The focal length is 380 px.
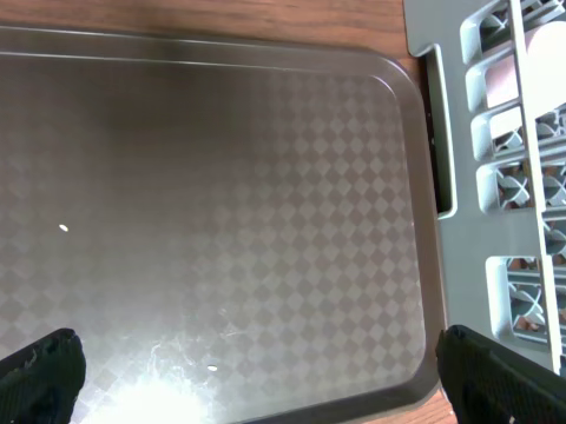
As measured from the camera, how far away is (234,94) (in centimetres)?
29.9

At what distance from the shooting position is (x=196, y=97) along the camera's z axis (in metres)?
0.287

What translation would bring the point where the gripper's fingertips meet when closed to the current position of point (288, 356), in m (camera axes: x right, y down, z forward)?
(0.011, 0.077, 0.199)

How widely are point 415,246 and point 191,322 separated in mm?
204

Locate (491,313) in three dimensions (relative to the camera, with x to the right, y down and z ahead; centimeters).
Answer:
(17.2, 8.5, 32.8)

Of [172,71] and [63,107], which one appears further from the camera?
[172,71]

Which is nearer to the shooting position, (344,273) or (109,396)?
(109,396)

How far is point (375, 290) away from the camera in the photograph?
0.328 m

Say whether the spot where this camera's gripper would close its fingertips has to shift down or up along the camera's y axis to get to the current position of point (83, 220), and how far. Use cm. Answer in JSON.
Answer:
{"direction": "up", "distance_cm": 2.8}

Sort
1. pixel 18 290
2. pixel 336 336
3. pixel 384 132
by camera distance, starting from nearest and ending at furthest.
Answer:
pixel 18 290 → pixel 336 336 → pixel 384 132

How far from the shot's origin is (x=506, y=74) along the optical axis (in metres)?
0.300

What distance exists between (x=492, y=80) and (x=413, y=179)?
0.321 feet

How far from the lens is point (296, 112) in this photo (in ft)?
1.041

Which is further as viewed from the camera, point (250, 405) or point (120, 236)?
point (250, 405)

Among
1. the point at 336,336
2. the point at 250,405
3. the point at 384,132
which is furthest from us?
the point at 384,132

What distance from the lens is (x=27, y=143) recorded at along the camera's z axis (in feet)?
0.797

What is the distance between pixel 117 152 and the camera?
10.35 inches

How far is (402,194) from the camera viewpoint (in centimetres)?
34.8

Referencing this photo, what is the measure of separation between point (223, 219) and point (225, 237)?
0.044ft

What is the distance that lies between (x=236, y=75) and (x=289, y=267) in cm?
15.7

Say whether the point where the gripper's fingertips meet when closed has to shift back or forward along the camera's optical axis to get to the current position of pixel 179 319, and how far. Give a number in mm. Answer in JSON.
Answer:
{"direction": "forward", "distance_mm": 172}

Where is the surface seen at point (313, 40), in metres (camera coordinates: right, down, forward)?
(0.025, -0.148, 0.331)

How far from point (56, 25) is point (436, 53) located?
1.008 feet

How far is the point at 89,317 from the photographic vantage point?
24.6 cm

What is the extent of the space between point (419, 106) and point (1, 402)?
36.3cm

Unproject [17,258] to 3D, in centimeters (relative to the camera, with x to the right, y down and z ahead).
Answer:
(-17.2, 3.0, 23.5)

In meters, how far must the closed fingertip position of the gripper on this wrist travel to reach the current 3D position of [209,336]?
0.193
